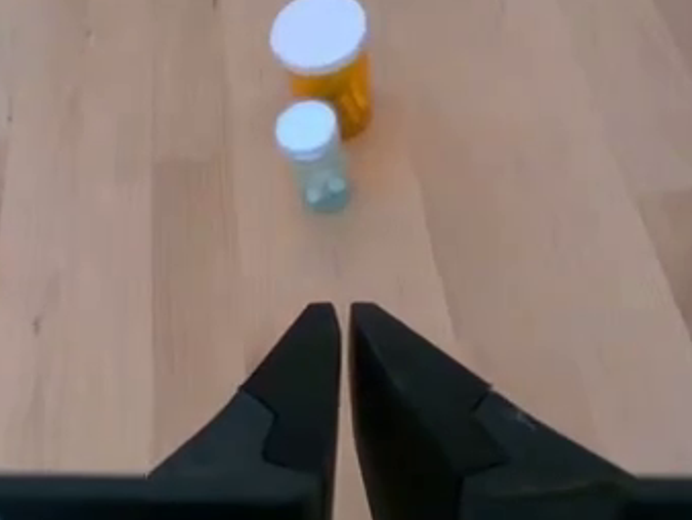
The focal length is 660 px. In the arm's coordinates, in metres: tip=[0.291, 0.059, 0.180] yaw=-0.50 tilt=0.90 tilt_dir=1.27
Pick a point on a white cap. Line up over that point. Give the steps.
White cap: pixel (320, 27)
Going straight down, the gripper lands at: (414, 481)
Offset right in the picture: about -0.020 m
Offset up in the picture: about 0.187 m
Picture right, in the arm's axes = (cos(yaw), sin(yaw)) = (cos(-0.50), sin(-0.50)) = (0.878, -0.479)
Picture up, in the arm's axes = (-sin(yaw), cos(yaw)) = (0.479, 0.878)
Move = offset right * picture right + offset up * picture up = -0.020 * (0.878, -0.479) + 0.187 * (0.479, 0.878) = (0.072, 0.174) m
New position = tip + move = (0.291, 0.059) + (0.072, 0.174) = (0.363, 0.233) m
Length of the move = sqrt(0.072^2 + 0.174^2) = 0.188 m
Lined up to begin with (within 0.02 m)? 0.188 >= 0.02, so no
